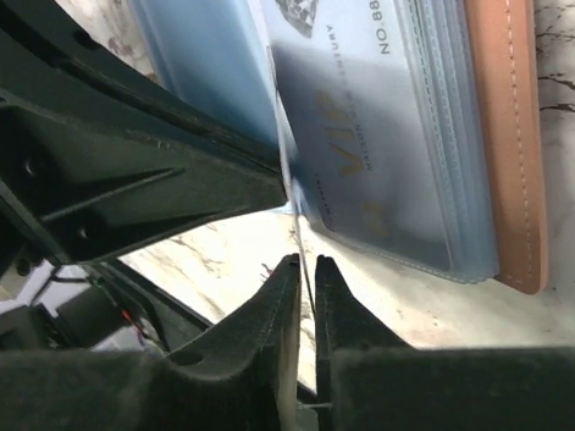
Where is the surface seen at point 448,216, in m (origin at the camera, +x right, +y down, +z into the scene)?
(0.038, 0.000, 0.111)

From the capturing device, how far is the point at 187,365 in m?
0.070

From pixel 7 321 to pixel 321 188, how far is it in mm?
468

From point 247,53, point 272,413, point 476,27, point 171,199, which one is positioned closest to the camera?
point 272,413

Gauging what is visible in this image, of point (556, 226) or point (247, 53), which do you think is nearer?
point (556, 226)

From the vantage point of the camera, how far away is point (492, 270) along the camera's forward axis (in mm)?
119

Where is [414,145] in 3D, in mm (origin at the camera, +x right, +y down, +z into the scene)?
(29, -16, 108)

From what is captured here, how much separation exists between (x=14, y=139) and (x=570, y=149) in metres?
0.155

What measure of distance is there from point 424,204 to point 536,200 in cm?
2.6

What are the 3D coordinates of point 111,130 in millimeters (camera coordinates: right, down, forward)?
(-52, -25, 145)

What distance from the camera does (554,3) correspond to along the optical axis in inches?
3.36

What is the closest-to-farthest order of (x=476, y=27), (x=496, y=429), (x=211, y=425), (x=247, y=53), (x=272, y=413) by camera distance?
(x=496, y=429)
(x=211, y=425)
(x=272, y=413)
(x=476, y=27)
(x=247, y=53)

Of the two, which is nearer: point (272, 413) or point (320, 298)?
point (272, 413)

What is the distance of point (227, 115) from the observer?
0.176 meters

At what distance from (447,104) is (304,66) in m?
0.043

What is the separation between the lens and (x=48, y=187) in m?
0.164

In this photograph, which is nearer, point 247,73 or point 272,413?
point 272,413

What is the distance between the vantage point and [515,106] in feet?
0.309

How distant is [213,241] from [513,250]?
19.5 cm

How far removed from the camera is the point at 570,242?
0.359 ft

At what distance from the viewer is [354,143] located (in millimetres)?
124

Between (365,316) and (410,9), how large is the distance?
0.061 metres

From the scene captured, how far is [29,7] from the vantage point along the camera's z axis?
0.149m
